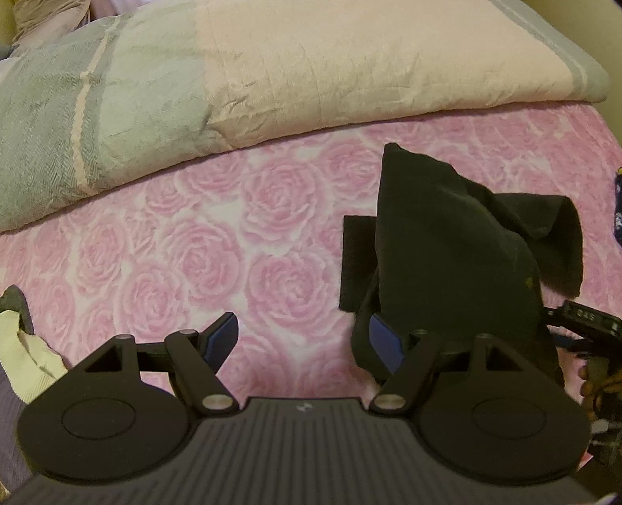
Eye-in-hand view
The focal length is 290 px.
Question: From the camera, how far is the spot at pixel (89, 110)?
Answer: 39 cm

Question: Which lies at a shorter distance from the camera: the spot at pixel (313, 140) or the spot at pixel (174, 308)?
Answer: the spot at pixel (174, 308)

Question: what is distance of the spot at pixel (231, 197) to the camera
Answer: 43 cm

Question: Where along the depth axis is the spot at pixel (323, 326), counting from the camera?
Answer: 36 cm

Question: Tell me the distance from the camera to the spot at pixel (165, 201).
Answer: 43 cm

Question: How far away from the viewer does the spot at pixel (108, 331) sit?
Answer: 36 cm

